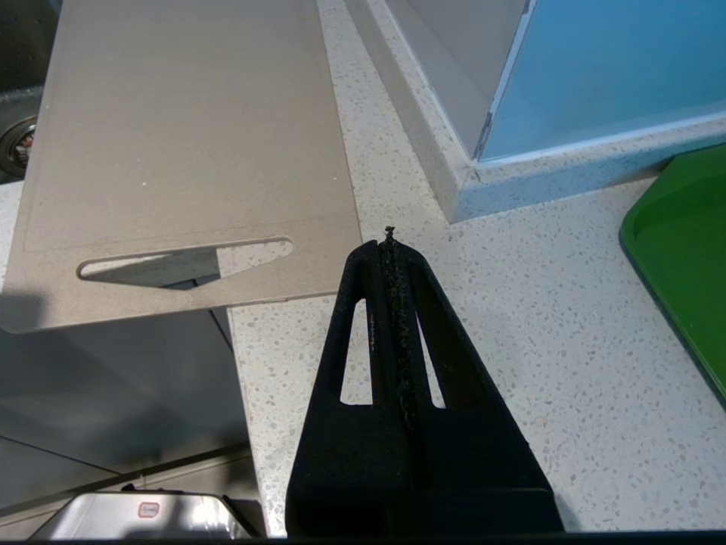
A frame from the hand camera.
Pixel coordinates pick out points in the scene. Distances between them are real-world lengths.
Q1. Kindly provide the distance between point (656, 366) and point (321, 164). Round it.
A1. 28 centimeters

Q2. is point (599, 297) closer than 15 centimeters to the camera
A2. No

Q3. Find the depth of point (321, 164). Round it.
A3. 40 centimeters

Q4. Estimate how far from the lens point (652, 369) is. Round it.
A4. 32 centimeters

Q5. How much distance separates the camera from point (68, 93)? Round it.
A5. 41 centimeters

Q6. Would point (10, 495) be farther from the viewpoint than point (656, 366)?
A6. Yes

